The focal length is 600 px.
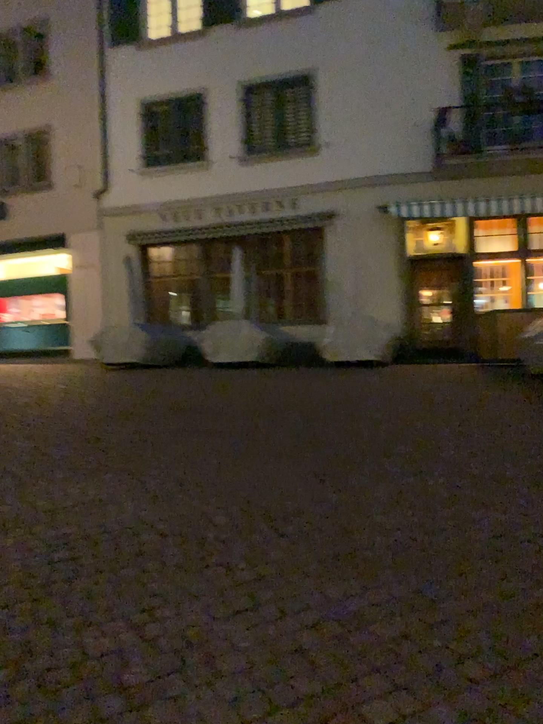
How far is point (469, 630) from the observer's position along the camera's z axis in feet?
7.18

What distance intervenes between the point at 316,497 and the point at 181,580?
125cm

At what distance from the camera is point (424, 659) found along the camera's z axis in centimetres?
204

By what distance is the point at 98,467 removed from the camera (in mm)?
4570

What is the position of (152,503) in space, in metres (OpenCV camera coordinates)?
(-0.72, 0.91, 3.69)

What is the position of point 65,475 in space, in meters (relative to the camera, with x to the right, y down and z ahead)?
(-1.49, 0.88, 4.38)

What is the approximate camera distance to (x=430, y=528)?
313 cm

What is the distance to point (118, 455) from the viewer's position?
16.0 feet

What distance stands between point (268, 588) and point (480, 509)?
147 cm

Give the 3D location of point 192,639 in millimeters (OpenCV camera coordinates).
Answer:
(-285, 1041, 2199)

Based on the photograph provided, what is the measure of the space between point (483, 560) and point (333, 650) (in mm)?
996

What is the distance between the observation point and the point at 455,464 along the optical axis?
431 centimetres

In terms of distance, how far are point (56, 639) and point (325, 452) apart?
110 inches

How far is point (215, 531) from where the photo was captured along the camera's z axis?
320 cm

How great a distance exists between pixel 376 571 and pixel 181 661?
0.99m

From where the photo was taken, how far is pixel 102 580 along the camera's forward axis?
8.81ft

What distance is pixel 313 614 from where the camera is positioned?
2.35 meters
